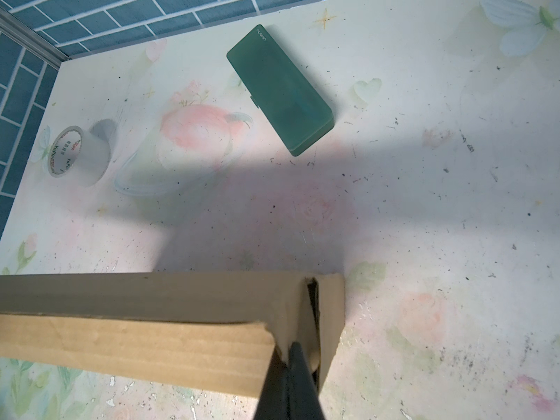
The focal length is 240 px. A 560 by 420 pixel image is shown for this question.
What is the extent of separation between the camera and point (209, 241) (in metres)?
0.34

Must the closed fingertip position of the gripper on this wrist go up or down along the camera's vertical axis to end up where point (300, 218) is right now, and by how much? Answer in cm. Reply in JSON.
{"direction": "up", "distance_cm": 4.3}

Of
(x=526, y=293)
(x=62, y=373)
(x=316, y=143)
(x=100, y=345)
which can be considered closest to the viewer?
(x=100, y=345)

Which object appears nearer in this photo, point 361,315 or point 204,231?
point 361,315

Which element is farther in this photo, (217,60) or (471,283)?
(217,60)

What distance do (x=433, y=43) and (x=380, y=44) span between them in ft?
0.20

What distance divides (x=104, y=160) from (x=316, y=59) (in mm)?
407

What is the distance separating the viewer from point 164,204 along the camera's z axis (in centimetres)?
38.1

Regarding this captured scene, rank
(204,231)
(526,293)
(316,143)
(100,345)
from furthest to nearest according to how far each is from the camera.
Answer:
(204,231)
(316,143)
(526,293)
(100,345)

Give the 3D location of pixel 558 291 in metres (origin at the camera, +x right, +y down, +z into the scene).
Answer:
(0.246, 0.067, 0.200)

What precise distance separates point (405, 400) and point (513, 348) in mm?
105

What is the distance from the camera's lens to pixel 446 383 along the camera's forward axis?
0.689 feet

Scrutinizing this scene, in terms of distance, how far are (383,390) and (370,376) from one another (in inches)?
0.61

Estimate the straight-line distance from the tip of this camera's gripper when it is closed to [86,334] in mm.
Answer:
93

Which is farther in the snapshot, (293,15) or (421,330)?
(293,15)

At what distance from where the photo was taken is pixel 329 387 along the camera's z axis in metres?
0.24

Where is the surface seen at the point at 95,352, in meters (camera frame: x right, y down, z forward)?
(-0.087, 0.063, 0.111)

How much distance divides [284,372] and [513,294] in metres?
0.25

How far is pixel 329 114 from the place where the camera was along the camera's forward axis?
0.29 meters

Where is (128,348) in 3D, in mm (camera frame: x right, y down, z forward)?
(-65, 56, 102)

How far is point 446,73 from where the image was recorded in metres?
0.28

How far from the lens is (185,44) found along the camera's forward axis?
1.507ft

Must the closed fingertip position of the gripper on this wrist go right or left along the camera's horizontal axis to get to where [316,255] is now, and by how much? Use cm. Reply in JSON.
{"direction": "right", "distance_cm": 4.3}

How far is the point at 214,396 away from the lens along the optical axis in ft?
0.91

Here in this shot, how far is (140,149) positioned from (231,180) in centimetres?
20.6

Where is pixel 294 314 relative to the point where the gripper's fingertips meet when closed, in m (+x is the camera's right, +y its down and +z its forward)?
(0.005, -0.015, 0.001)

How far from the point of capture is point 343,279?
0.26 m
